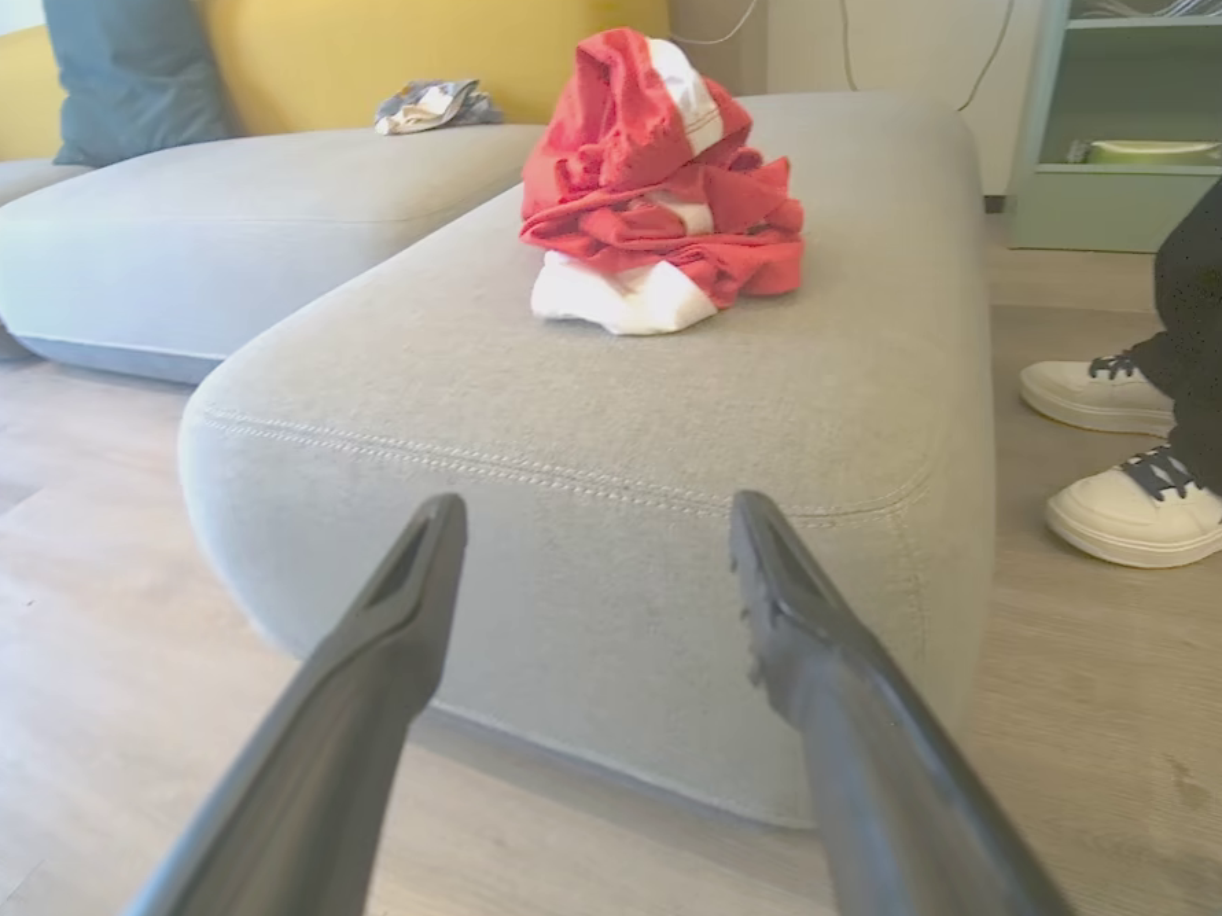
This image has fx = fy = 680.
1. Which of the blue cushion and the clothing is at the greater distance from the camera?
blue cushion
2. would the clothing be more than 1 foot across
True or false?
false
3. Report the point-to-point distance between the green cabinet and the small crumpled cloth. Report lengths in feet. Digits only.
4.5
4. Is the small crumpled cloth or the green cabinet the nearer one?
small crumpled cloth
